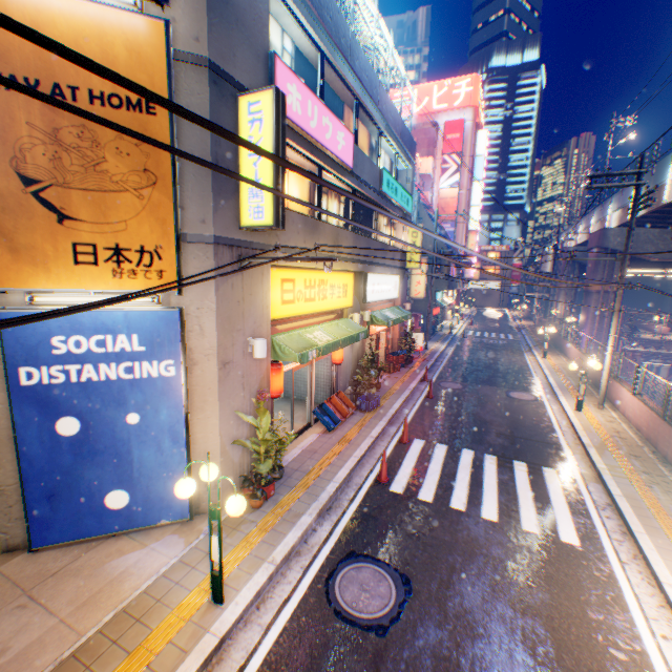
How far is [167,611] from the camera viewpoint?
5.13m

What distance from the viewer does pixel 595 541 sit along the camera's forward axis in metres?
7.09

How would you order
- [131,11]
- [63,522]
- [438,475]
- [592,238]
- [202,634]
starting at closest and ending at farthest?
1. [202,634]
2. [131,11]
3. [63,522]
4. [438,475]
5. [592,238]

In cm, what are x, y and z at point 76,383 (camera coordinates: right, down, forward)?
(-452, 83, 585)

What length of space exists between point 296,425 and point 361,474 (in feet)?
10.7

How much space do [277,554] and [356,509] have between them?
223 centimetres

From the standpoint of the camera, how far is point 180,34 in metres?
5.68

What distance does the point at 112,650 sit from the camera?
4.58 m

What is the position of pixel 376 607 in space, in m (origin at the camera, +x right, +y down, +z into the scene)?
(0.66, 4.46, 5.52)

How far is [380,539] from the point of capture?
696 cm

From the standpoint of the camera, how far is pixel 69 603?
205 inches

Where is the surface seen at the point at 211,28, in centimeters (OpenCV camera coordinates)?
(-218, -537, 588)

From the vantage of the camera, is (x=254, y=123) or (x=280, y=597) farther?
(x=254, y=123)

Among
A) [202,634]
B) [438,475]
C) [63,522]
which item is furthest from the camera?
[438,475]

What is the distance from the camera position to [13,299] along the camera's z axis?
5527mm

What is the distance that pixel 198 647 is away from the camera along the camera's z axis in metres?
4.65

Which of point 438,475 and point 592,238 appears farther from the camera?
point 592,238

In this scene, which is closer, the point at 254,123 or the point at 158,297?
the point at 158,297

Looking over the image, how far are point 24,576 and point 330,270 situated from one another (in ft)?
24.1

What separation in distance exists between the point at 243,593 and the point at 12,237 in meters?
6.72

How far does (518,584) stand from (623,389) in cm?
1153

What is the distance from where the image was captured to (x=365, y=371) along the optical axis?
51.8 ft

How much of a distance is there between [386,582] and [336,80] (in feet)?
44.6
